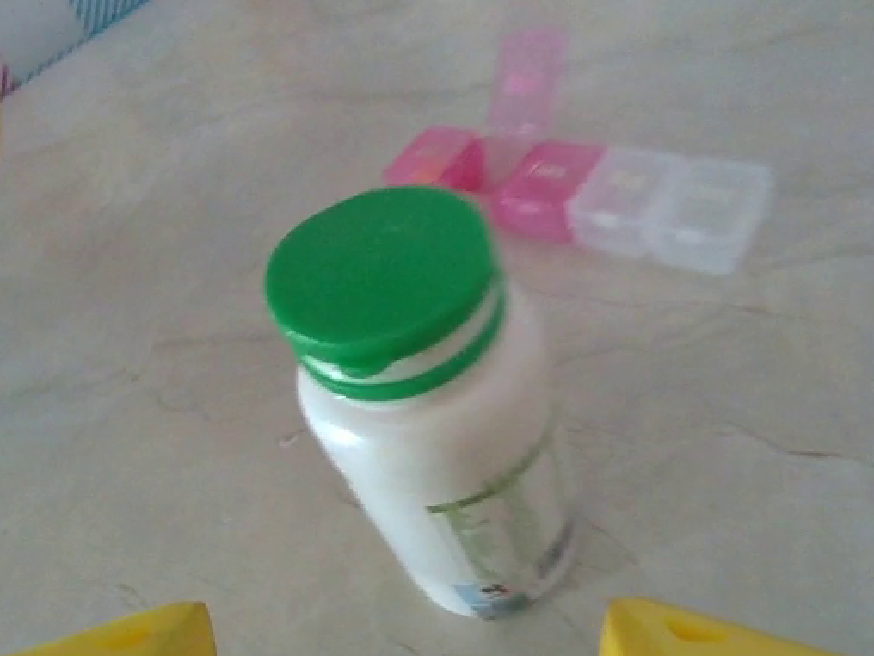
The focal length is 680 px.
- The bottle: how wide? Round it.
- around 5 centimeters
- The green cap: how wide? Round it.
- around 4 centimeters
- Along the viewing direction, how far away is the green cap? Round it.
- around 11 centimeters
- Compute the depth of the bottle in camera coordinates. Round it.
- around 10 centimeters
